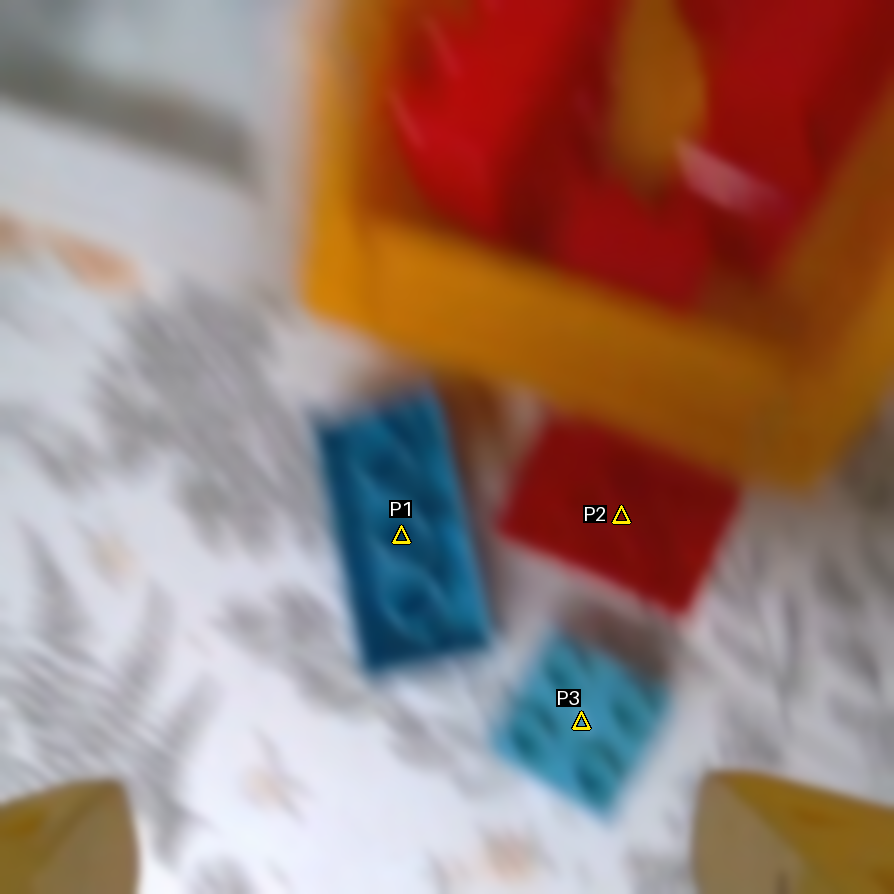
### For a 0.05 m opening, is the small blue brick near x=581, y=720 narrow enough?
Yes.

